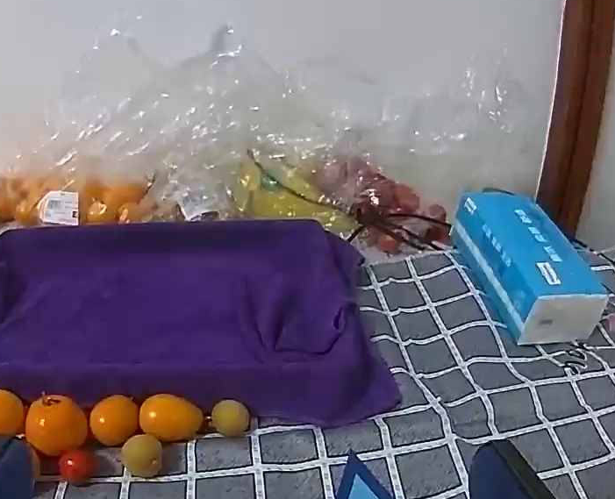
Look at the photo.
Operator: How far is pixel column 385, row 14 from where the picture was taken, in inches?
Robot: about 24.0 inches
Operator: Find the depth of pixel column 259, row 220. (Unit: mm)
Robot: about 526 millimeters
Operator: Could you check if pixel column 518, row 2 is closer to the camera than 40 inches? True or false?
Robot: true
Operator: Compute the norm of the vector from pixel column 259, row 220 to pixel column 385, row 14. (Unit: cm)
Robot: about 30.6 centimeters
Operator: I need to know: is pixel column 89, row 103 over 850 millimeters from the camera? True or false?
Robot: false
